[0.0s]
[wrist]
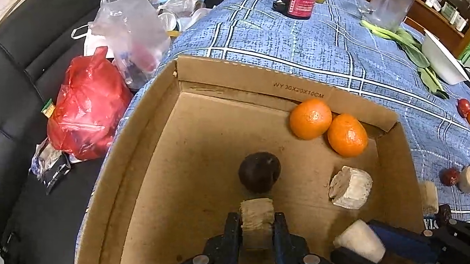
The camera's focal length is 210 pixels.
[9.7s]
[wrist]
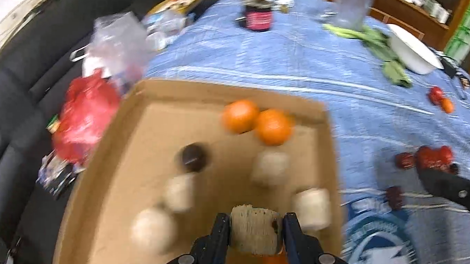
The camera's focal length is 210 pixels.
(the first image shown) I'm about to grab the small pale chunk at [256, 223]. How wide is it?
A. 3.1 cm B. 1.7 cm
B
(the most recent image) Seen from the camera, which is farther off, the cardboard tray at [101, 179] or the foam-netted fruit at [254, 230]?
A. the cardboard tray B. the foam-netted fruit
A
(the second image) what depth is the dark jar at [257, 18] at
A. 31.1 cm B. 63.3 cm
A
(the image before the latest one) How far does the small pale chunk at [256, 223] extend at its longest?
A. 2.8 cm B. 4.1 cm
A
